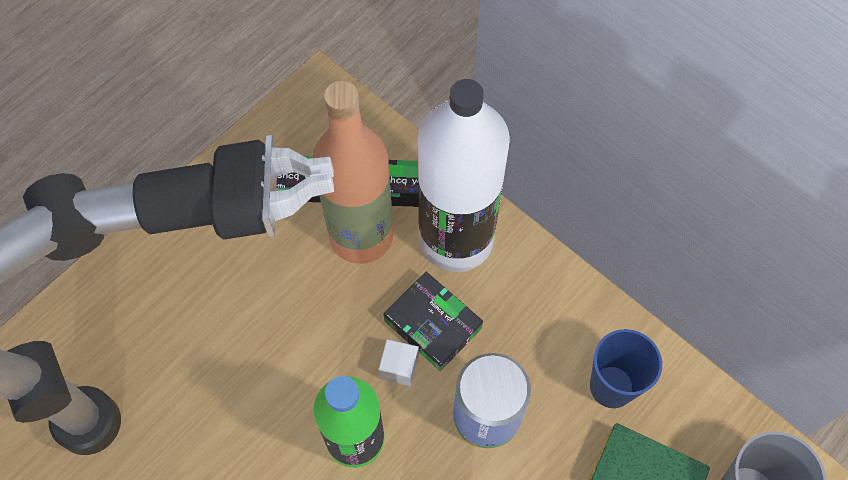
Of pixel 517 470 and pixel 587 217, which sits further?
pixel 587 217

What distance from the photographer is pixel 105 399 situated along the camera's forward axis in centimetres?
103.3

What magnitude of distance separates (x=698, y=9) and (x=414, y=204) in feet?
1.444

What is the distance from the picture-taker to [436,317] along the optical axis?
107.6 cm

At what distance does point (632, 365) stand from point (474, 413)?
0.207m

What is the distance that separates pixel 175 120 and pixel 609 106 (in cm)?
106.3

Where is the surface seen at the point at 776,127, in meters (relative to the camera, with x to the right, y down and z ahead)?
(0.463, -0.148, 1.282)

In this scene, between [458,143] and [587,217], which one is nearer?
[458,143]

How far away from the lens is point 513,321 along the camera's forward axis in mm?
1104

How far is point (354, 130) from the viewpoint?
90.8cm

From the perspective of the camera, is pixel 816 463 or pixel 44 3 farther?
pixel 44 3

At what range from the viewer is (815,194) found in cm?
132.3

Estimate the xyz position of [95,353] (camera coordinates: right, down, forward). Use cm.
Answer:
(-36.7, 12.7, 108.9)

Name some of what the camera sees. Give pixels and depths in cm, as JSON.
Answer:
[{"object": "bottle", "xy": [350, 421], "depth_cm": 90.2}, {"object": "block", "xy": [398, 362], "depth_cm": 104.8}]

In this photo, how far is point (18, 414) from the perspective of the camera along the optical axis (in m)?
0.879

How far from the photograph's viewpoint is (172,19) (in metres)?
2.286

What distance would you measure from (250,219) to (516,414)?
0.333 metres

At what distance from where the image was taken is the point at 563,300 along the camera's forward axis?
1115mm
